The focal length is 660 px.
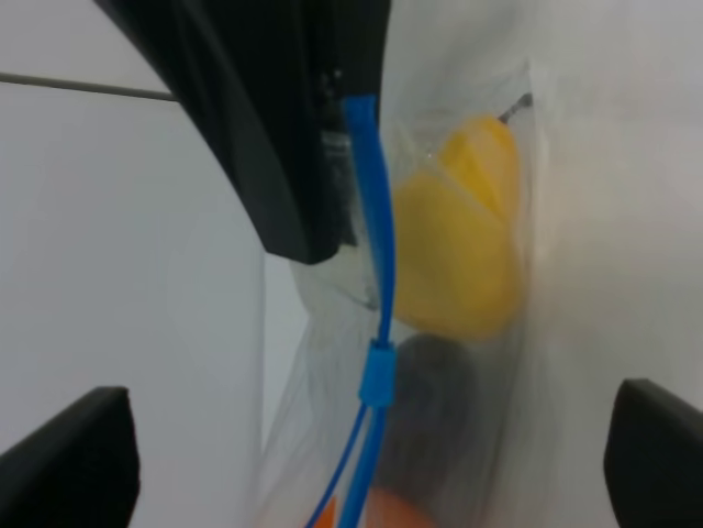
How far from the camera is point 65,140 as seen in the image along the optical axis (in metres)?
0.47

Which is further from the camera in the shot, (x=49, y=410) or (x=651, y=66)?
(x=49, y=410)

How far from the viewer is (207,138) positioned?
0.15 meters

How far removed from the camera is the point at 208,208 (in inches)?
18.95

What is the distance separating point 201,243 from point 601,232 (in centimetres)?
29.4

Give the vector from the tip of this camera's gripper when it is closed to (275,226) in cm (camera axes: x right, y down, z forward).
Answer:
(-2.1, -3.9, 2.0)

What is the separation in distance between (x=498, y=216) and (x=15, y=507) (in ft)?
0.71

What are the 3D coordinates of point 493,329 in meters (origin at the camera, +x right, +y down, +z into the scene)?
(0.062, 0.028, 0.302)

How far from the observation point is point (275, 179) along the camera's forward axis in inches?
5.20

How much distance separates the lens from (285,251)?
0.14 metres

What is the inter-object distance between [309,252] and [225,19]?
47mm

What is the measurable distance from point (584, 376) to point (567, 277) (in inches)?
1.66

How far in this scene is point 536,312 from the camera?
0.982ft

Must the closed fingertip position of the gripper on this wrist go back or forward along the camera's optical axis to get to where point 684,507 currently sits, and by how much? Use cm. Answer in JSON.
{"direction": "back", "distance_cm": 2.4}

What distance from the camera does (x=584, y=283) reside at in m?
0.28

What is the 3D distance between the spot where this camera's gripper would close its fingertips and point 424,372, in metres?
0.21

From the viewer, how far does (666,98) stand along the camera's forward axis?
10.06 inches

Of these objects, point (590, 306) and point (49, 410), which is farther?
point (49, 410)

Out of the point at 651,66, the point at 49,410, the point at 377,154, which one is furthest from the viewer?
the point at 49,410

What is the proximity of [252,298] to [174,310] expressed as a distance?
55mm

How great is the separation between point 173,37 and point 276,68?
1.03 inches

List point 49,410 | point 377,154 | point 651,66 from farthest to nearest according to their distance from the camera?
point 49,410 → point 651,66 → point 377,154

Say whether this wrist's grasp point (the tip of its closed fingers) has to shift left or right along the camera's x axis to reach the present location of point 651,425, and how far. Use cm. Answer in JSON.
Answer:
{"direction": "right", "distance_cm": 4.4}

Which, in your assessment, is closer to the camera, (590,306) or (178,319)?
(590,306)

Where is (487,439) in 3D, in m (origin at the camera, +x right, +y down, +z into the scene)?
(0.062, 0.082, 0.320)

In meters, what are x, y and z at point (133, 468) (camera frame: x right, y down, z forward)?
(-0.041, 0.036, 0.122)

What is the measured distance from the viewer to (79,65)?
18.98 inches
